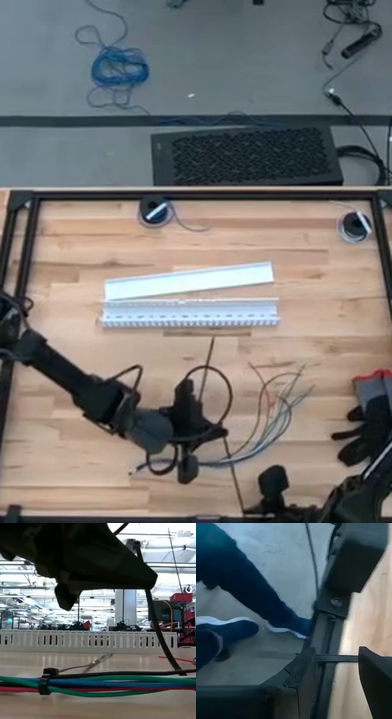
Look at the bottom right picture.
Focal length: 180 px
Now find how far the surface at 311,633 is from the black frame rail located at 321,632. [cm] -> 0.7 centimetres
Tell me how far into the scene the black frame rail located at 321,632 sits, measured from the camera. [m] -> 0.119 metres
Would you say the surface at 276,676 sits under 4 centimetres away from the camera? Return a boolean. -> false
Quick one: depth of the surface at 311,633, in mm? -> 120 millimetres
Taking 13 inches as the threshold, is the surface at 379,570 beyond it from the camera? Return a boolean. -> false
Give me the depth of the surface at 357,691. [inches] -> 4.0 inches
